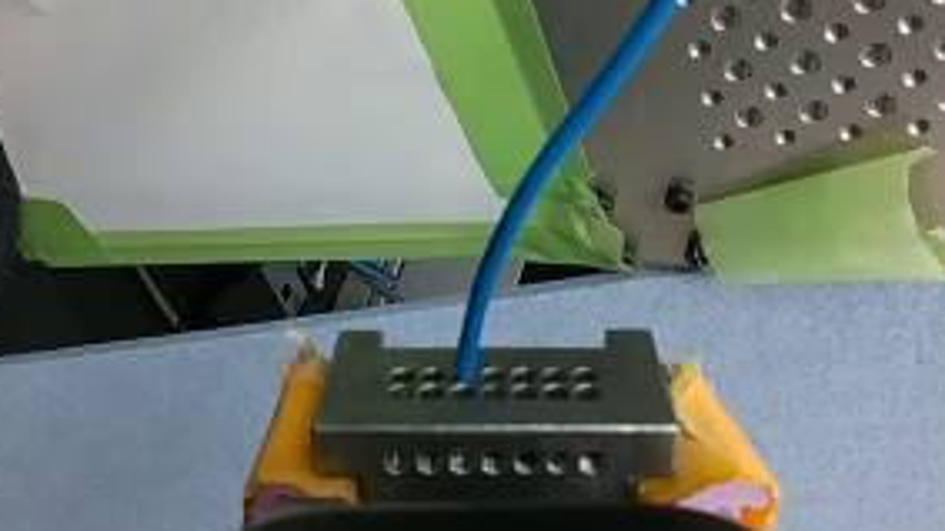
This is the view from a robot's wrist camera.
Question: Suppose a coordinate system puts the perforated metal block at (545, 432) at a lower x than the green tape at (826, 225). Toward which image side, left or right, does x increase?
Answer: right

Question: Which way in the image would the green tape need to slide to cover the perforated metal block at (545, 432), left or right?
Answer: left

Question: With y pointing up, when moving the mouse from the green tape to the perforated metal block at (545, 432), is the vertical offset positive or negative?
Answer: negative

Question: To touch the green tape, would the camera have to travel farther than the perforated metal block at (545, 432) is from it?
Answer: yes

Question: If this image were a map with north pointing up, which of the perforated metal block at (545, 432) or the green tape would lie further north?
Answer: the green tape

